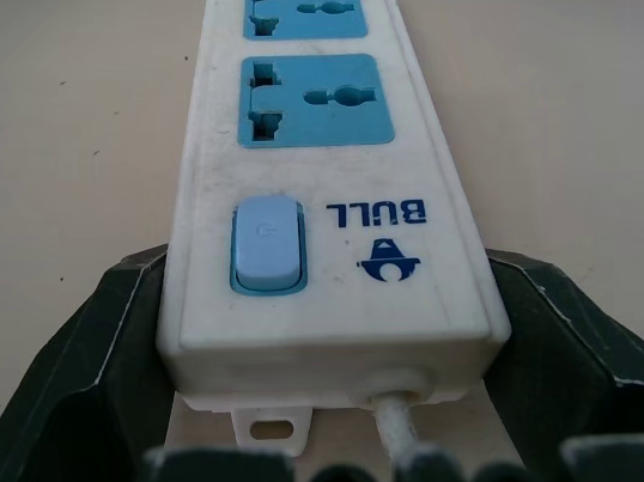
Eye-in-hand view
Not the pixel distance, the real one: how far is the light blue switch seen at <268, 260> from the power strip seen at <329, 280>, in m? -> 0.010 metres.
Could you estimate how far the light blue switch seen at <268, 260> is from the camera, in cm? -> 7.4 centimetres.
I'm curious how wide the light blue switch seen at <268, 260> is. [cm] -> 1.0 centimetres.
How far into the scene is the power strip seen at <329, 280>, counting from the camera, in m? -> 0.075 metres.
